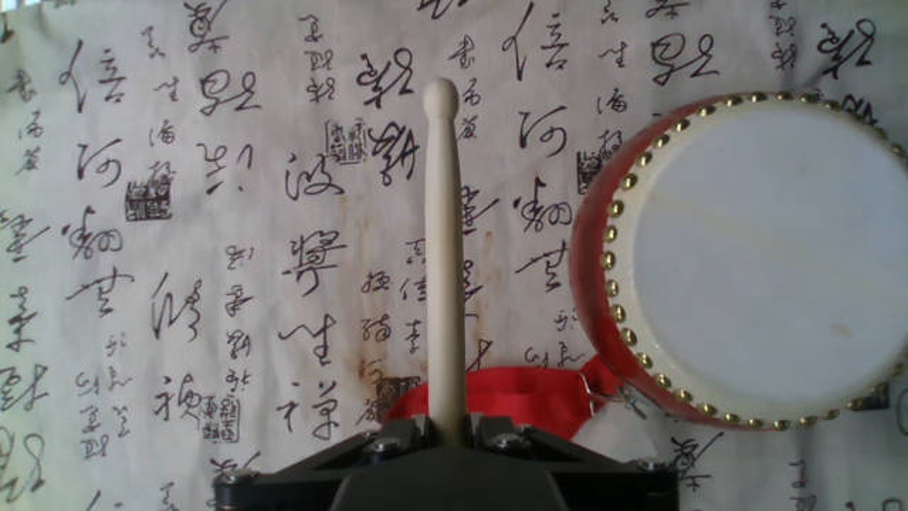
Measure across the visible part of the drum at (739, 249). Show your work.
True span ≈ 16.5 cm
Endpoints: (739, 94), (739, 429)
Span in pixels = 429 − 94 = 335 px
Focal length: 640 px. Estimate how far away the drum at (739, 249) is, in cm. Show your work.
Distance from the camera = focal length × true span / span in pixels = 640 × 16.5 / 335 = 31.5 cm
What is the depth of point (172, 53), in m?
0.44
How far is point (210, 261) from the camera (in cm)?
43.7
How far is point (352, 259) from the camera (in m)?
0.43
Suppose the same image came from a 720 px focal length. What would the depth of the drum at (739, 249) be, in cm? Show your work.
Distance from the camera = focal length × true span / span in pixels = 720 × 16.5 / 335 = 35.5 cm
